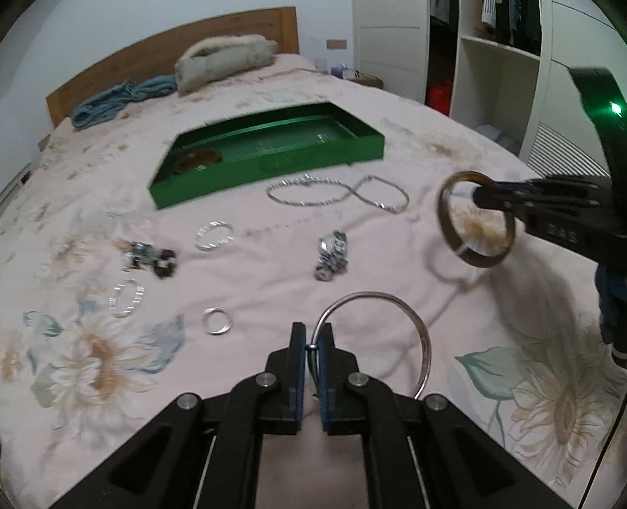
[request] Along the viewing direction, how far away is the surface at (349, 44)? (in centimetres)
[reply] ~148.3 cm
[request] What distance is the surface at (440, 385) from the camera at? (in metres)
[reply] ~0.130 m
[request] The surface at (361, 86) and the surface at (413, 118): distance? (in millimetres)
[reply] ~449 mm
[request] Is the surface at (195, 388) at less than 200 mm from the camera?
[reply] Yes
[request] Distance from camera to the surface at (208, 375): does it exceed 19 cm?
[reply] No
